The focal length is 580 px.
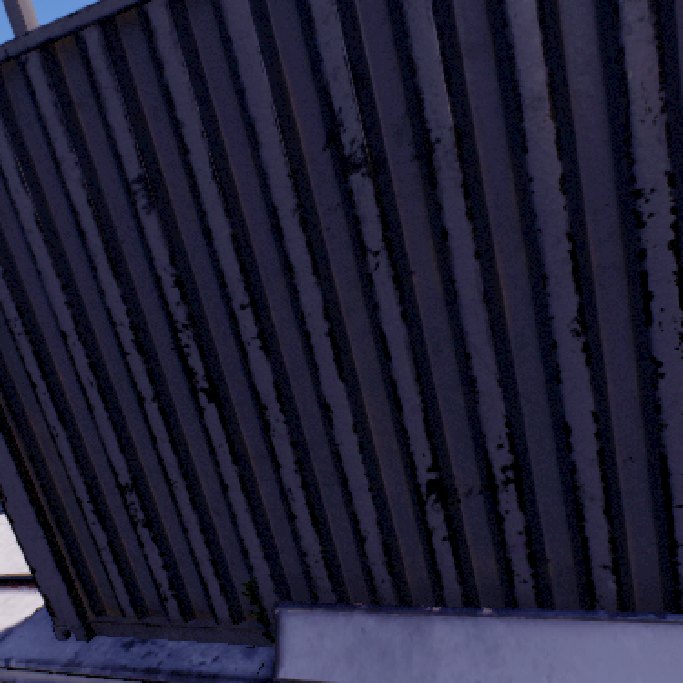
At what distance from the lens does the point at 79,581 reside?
9.86 feet

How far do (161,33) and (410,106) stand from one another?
0.88 metres

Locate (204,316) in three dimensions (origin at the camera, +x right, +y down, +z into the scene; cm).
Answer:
(-52, -9, 229)

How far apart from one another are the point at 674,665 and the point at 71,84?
2.91 meters

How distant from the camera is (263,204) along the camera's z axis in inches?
81.6

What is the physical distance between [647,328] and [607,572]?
887 mm

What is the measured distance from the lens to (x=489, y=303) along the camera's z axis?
1848 millimetres

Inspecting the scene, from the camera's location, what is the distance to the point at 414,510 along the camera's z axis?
7.21ft

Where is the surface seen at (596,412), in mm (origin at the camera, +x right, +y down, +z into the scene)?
(825, 231, 1816)

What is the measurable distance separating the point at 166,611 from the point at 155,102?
2259mm

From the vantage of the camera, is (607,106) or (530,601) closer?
(607,106)

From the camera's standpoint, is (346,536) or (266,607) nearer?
(346,536)

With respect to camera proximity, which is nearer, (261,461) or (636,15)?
(636,15)

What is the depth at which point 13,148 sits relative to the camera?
2.36m

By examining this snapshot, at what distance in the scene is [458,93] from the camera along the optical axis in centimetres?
172

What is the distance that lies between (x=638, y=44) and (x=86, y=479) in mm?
2726

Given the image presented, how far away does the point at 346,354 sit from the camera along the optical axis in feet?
6.91

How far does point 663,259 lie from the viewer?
5.31ft

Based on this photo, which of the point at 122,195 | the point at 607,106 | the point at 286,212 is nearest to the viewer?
the point at 607,106

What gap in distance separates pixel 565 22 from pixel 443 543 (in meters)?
1.75

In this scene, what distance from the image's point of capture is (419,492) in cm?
214

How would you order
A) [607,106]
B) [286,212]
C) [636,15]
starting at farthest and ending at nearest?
1. [286,212]
2. [607,106]
3. [636,15]

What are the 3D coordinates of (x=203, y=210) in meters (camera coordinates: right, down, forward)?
(-0.48, -0.46, 2.13)
